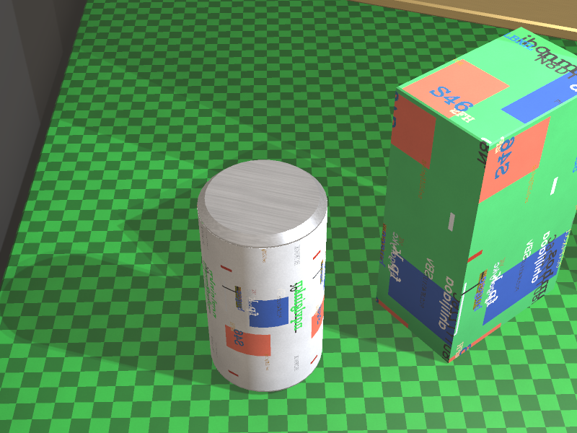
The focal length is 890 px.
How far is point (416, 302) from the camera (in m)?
0.522
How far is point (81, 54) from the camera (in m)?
0.776
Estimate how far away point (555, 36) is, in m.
0.793
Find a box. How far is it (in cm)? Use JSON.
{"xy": [479, 190], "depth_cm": 43.5}
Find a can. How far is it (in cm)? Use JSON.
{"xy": [264, 272], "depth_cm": 43.9}
